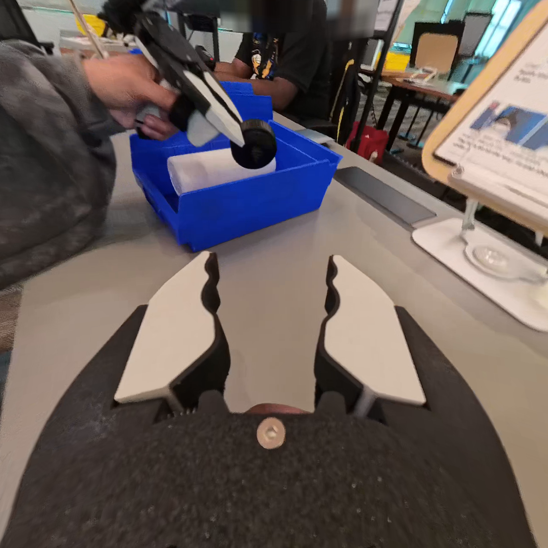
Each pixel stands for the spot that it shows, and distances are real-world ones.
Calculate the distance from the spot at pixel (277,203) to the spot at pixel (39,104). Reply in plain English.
It's about 288 mm.
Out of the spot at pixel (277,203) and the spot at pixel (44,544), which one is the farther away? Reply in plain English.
Farther: the spot at pixel (277,203)
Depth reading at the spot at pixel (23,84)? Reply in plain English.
The camera is 228 mm from the spot at pixel (23,84).
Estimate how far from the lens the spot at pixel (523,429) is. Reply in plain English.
The depth is 224 mm.
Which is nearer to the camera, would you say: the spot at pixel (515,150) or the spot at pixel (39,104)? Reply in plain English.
The spot at pixel (39,104).
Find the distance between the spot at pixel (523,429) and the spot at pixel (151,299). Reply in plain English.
Around 350 mm.
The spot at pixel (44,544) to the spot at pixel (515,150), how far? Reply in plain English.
It's about 451 mm.
